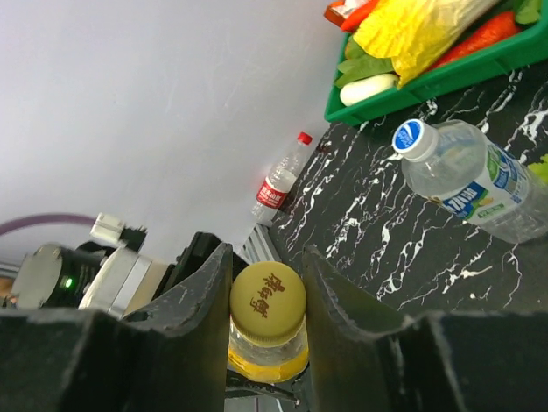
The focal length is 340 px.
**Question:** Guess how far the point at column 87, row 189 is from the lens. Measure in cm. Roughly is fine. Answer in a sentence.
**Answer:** In camera coordinates, the point at column 87, row 189 has a depth of 74 cm.

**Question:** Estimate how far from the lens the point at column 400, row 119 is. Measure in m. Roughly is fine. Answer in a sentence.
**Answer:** In this image, the depth of the point at column 400, row 119 is roughly 0.58 m.

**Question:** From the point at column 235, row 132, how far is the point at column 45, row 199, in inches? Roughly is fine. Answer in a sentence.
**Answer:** distance from the point at column 235, row 132 to the point at column 45, row 199 is roughly 17 in

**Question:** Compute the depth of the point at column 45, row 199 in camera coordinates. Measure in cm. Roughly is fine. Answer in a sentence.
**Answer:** The z-distance from the camera to the point at column 45, row 199 is 72 cm.

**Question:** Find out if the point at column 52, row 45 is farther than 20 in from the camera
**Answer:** Yes.

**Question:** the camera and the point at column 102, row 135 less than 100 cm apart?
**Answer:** Yes.

